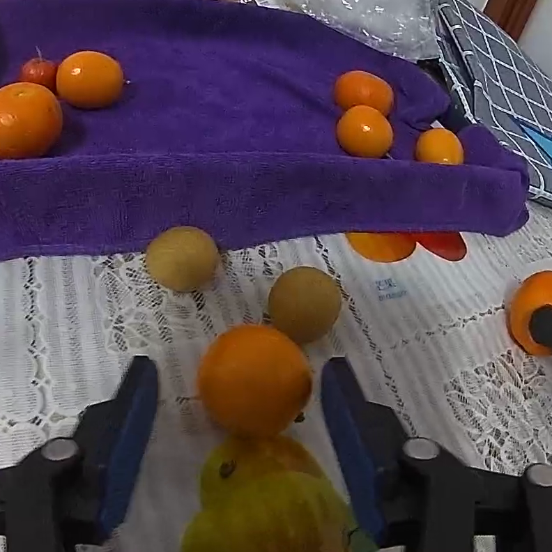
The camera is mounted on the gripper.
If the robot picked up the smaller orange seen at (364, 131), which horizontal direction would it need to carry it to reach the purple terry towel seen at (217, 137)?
left
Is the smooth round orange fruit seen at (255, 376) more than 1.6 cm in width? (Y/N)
Y
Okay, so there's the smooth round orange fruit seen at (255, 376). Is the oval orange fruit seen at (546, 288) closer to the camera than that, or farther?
farther
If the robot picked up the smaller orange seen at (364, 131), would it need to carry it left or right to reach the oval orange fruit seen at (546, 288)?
right
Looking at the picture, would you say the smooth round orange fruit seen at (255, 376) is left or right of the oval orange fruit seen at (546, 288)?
left
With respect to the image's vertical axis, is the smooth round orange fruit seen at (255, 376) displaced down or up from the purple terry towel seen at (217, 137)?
down
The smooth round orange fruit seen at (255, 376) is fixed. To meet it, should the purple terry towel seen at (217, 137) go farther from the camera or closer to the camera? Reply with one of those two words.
closer
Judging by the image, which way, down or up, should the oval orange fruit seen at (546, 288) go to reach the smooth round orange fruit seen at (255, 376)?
down
